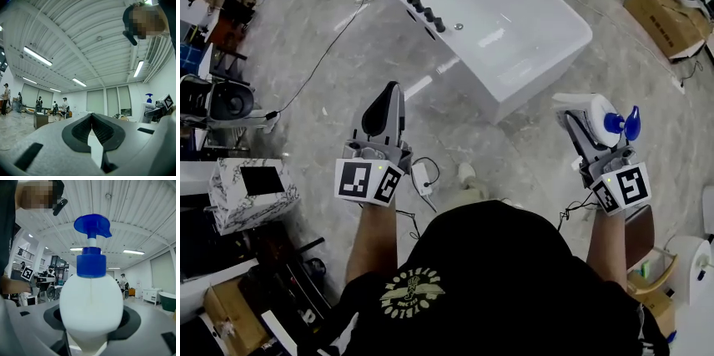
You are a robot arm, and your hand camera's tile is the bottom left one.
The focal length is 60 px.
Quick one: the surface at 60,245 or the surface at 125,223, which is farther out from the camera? The surface at 60,245
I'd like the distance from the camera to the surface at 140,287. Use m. 2.89 m
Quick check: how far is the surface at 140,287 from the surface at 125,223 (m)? 4.01 m
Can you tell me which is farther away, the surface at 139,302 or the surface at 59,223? The surface at 139,302
